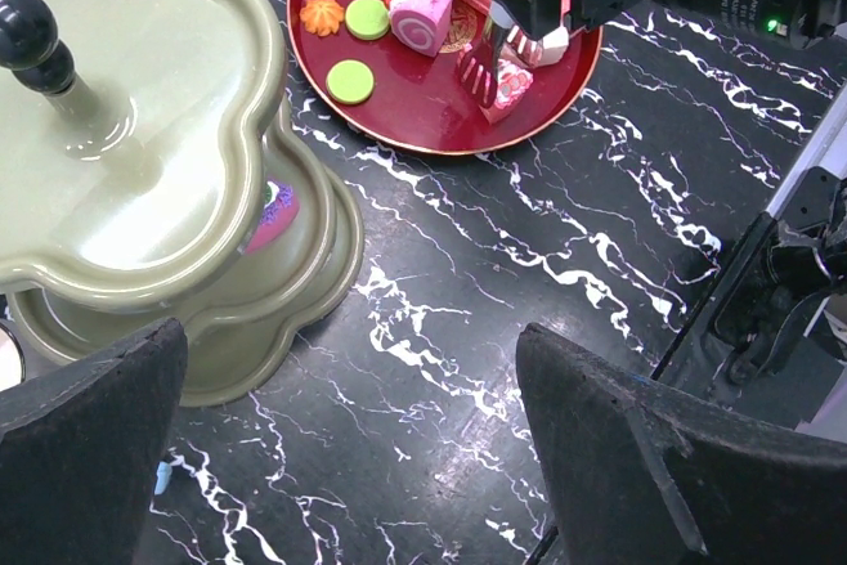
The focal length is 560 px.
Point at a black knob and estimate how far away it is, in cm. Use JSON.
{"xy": [9, 23], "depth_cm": 19.2}
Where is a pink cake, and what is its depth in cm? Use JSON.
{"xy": [418, 4], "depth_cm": 48.7}
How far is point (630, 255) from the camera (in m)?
0.509
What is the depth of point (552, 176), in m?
0.523
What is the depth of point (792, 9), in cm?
22.5
